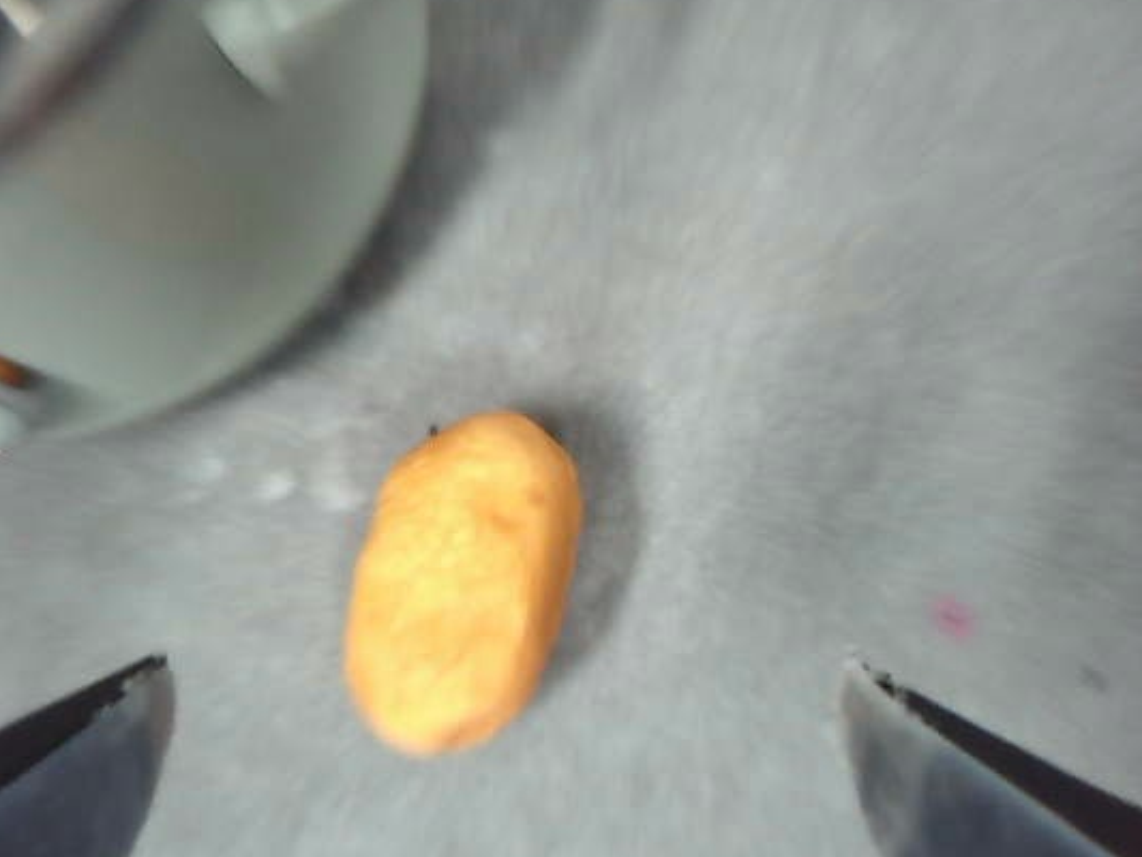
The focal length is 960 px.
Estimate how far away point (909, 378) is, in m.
0.28
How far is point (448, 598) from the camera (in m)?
0.24
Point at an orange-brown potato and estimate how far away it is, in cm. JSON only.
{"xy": [470, 553], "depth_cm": 24.0}
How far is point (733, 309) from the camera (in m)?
0.29
